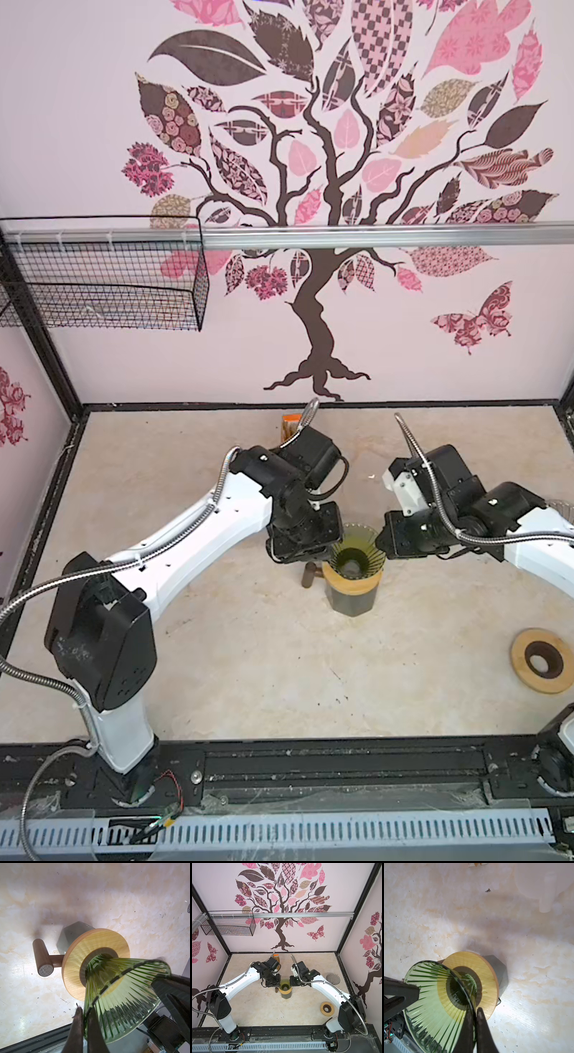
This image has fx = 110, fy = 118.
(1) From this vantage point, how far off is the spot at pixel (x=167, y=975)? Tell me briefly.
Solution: The depth is 11.4 cm.
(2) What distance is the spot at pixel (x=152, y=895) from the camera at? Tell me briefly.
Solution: The spot at pixel (x=152, y=895) sits about 27.9 cm away.
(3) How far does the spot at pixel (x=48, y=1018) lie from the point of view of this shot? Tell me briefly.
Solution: The spot at pixel (x=48, y=1018) sits about 27.5 cm away.
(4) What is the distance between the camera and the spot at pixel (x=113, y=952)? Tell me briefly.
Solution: Approximately 14.3 cm.
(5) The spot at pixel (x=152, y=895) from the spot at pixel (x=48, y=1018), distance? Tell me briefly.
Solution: Roughly 39.7 cm in a straight line.
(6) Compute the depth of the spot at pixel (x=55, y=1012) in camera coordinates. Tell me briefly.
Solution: Somewhere near 27.8 cm.
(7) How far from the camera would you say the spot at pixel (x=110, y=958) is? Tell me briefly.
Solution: The depth is 14.4 cm.
